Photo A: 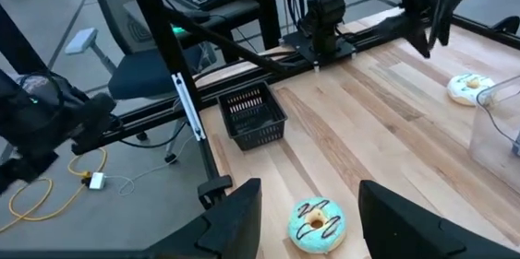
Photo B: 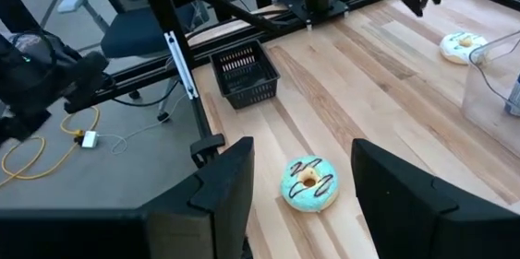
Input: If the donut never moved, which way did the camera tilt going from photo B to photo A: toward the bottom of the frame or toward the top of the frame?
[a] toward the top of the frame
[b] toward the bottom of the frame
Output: a
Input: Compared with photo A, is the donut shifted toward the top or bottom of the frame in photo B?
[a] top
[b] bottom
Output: a
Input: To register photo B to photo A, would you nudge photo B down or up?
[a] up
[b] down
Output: b
